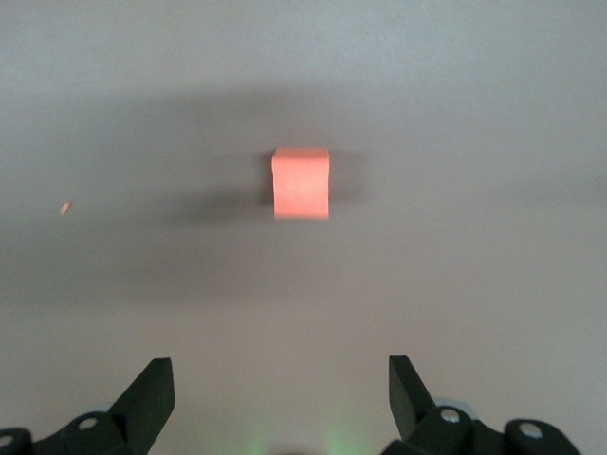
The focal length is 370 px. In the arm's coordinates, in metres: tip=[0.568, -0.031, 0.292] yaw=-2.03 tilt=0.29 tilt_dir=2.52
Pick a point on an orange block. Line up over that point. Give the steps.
Orange block: at (300, 170)
Spot straight below the gripper: (303, 195)
Error right in the image ≈ -0.004 m
Error up in the image ≈ 0.026 m
Image right, in the arm's axes = (cos(yaw), sin(yaw)) = (cos(-2.03), sin(-2.03)) = (-0.443, -0.896)
Image up, in the arm's axes = (-sin(yaw), cos(yaw)) = (0.896, -0.443)
Move = error right · image right + error up · image up = -0.004 · (-0.443, -0.896) + 0.026 · (0.896, -0.443) = (0.025, -0.008) m
Target = tip + move = (0.568, -0.031) + (0.025, -0.008) = (0.593, -0.039) m
Distance to move = √(0.025² + (-0.008)²) = 0.026 m
Already lined up (within 0.02 m)? 0.026 ≥ 0.02, so no
